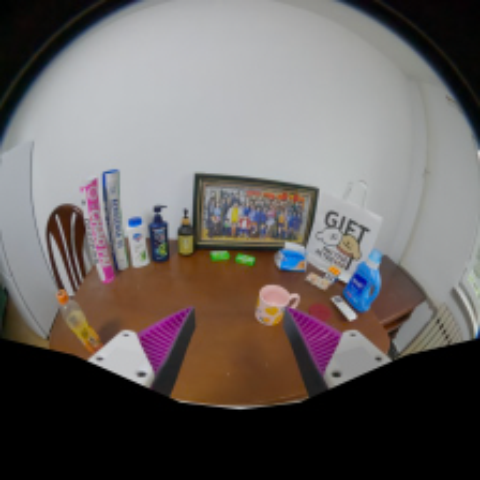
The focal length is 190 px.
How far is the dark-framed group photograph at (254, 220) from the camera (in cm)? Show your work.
Real size ~ 33.7 cm
Endpoints: (254, 247), (256, 178)
Apparent size = sqrt((256 - 254)**2 + (247 - 178)**2) = 69 px
Distance from the camera = focal length * real size / apparent size = 190 * 33.7 / 69 = 92.8 cm
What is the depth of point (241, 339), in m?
0.48
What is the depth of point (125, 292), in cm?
56.1
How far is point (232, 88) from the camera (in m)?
0.65
